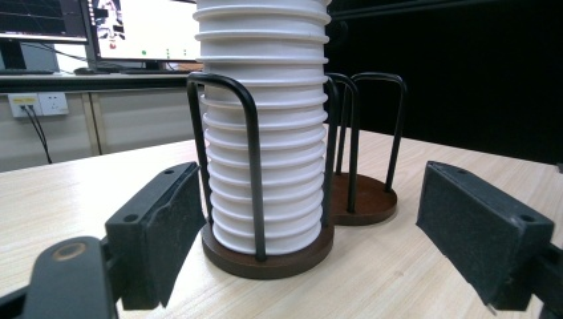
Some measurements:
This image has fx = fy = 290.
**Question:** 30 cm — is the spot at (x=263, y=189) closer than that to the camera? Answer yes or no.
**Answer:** Yes.

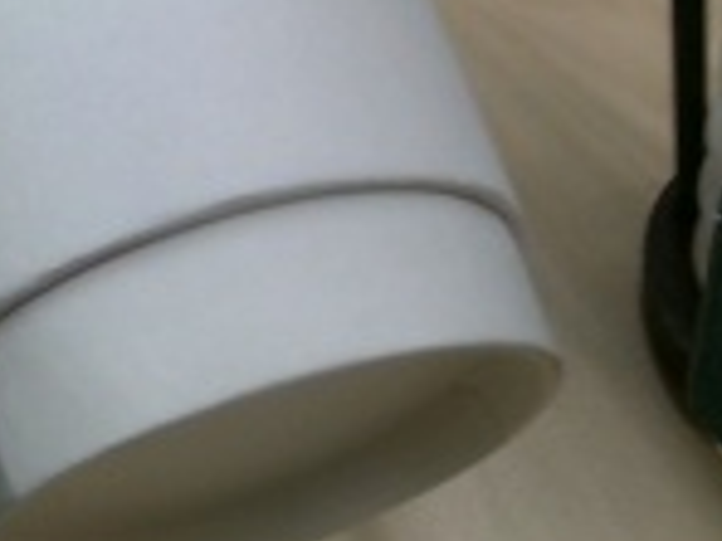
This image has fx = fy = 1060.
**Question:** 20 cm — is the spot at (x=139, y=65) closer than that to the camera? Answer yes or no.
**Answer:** Yes.

